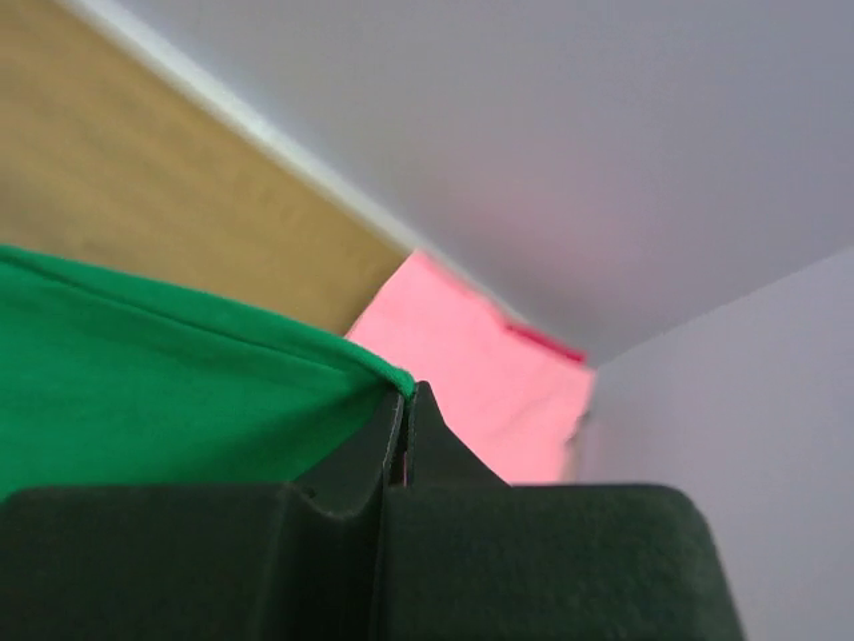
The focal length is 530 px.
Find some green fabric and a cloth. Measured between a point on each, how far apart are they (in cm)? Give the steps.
Green fabric: at (138, 379), depth ≈ 16.3 cm
Cloth: at (511, 393), depth ≈ 57.2 cm
Difference in the image plane ≈ 18.9 cm
Depth difference = 57.2 - 16.3 = 40.9 cm
Distance = sqrt(difference in the image plane^2 + depth difference^2) = sqrt(18.9^2 + 40.9^2) = 45.1 cm
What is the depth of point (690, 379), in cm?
58.1
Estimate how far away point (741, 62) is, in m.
0.427
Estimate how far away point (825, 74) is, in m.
0.412
